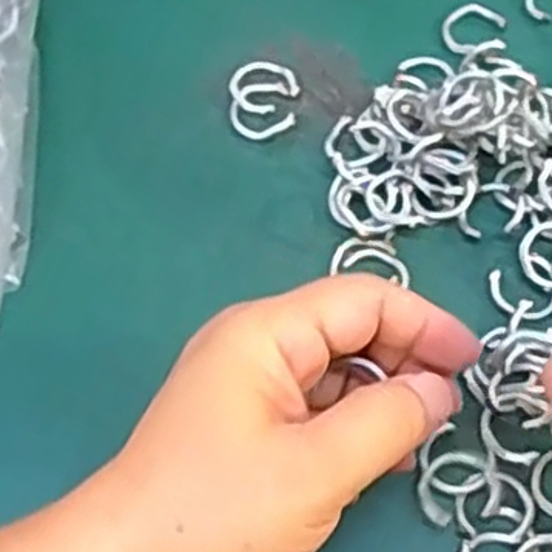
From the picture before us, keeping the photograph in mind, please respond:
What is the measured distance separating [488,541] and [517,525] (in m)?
0.011

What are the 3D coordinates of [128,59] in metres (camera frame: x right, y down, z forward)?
(-0.059, -0.087, 0.410)

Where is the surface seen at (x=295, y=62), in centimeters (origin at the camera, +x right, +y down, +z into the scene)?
(0.9, -8.7, 40.6)

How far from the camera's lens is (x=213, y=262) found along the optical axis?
14.37 inches

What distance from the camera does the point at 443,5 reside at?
1.368ft

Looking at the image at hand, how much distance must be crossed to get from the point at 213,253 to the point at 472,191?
10.0cm

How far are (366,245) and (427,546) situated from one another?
0.112 meters

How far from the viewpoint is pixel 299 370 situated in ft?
0.858

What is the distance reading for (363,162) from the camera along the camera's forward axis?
0.373 m

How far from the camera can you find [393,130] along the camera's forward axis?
0.373 metres

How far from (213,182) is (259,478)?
16.9cm

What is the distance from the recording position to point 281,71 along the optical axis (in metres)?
0.401

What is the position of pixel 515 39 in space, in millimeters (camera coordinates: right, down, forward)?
(100, -98, 401)

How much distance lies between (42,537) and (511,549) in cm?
14.7

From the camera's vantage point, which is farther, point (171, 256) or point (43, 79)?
point (43, 79)

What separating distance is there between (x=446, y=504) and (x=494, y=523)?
1.7 cm

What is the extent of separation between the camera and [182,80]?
1.330 feet

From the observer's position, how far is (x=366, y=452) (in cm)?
24.5

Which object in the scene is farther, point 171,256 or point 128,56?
point 128,56

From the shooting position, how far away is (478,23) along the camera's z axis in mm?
405
